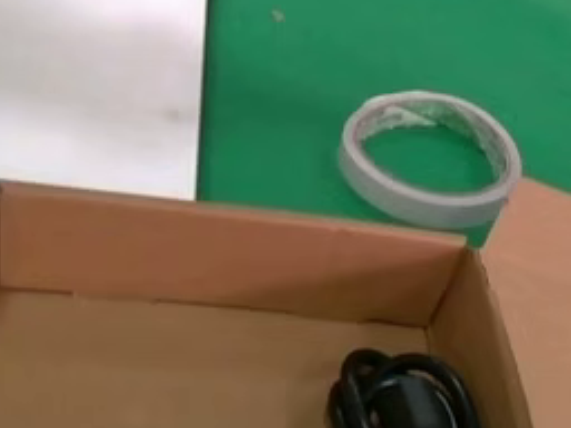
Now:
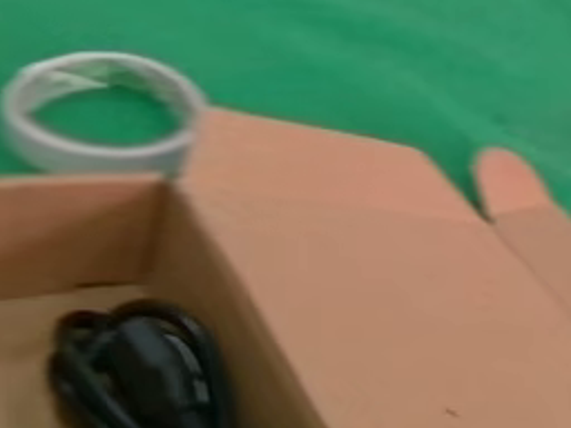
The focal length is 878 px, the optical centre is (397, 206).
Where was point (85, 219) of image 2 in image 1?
[390, 267]
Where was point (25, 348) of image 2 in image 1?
[316, 371]
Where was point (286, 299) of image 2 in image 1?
[553, 395]
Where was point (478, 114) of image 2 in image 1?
out of view
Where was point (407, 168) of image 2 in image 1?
out of view
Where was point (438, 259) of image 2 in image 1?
out of view
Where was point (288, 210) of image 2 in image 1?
out of view
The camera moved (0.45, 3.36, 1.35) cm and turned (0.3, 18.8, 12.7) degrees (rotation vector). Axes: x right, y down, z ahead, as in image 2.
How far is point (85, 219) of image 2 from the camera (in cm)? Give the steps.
In image 1: (390, 267)
Lens distortion: small
With the camera's turn undone = (390, 267) rotated by (-0.3, -18.8, -12.7) degrees = (108, 309)
Parallax in y = 309 - 219 = 90 px
Pixels from centre = 309 - 206 = 103 px
Depth = (focal length * move down - pixels from centre * move ahead) / parallax = (878 * 3.36 - 103 * 1.35) / 90 = (2950.08 - 139.05) / 90 = 2811.03 / 90 = 31.2 cm
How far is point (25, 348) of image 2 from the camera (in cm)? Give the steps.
In image 1: (316, 371)
Lens distortion: small
With the camera's turn undone = (316, 371) rotated by (-0.3, -18.8, -12.7) degrees = (51, 438)
Parallax in y = 438 - 348 = 90 px
Pixels from centre = 438 - 206 = 232 px
Depth = (focal length * move down - pixels from centre * move ahead) / parallax = (878 * 3.36 - 232 * 1.35) / 90 = (2950.08 - 313.2) / 90 = 2636.88 / 90 = 29.3 cm
